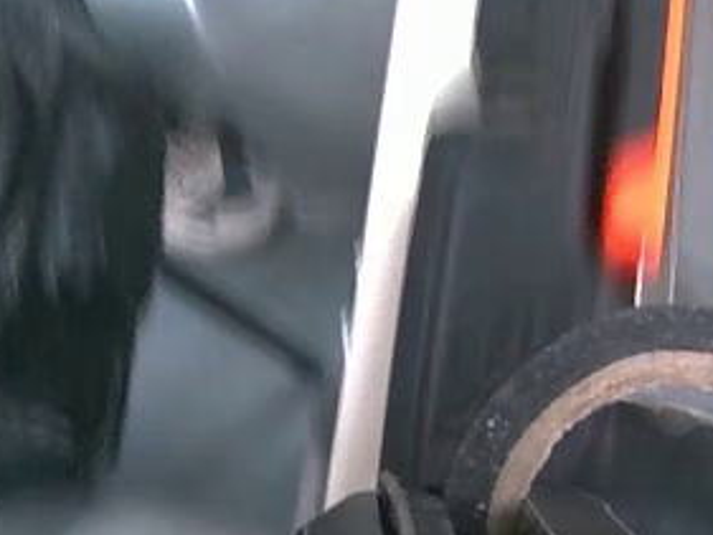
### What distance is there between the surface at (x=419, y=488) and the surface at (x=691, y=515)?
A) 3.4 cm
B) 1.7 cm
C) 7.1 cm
A)

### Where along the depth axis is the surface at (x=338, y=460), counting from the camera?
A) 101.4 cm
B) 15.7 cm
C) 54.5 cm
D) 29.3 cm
B)

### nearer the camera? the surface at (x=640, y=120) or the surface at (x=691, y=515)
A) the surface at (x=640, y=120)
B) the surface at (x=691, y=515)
B)

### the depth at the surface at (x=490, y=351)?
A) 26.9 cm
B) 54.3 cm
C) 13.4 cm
C)

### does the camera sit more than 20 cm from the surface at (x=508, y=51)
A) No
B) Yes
A)

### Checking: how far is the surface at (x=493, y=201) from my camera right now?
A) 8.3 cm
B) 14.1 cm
B)

